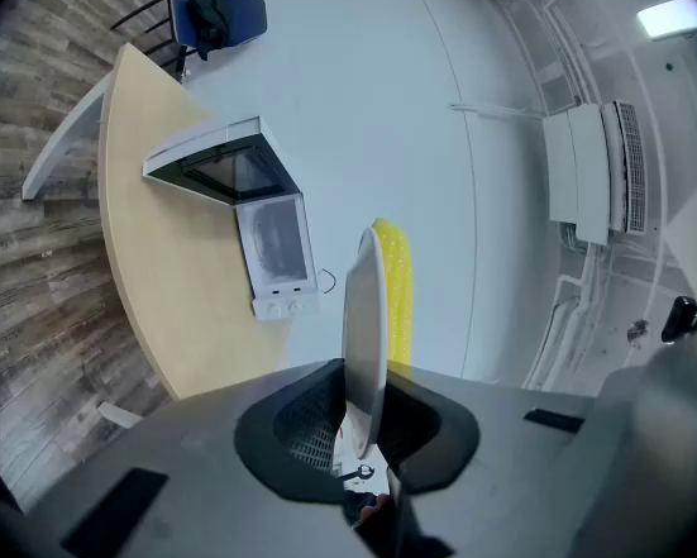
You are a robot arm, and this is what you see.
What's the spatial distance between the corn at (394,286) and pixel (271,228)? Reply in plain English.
That's roughly 55.5 centimeters.
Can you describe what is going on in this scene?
A dark gripper is holding a white plate with a yellow item beside it, in a room with pale walls. A white microwave with its door open sits on a light wooden table. The floor has wood-look planks, and an air conditioner is mounted on the wall.
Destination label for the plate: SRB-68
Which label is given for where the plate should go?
The plate should go to SRB-68.
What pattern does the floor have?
The floor has a wood-grain plank pattern in brown and grey tones.
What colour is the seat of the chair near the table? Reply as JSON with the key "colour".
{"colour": "blue"}
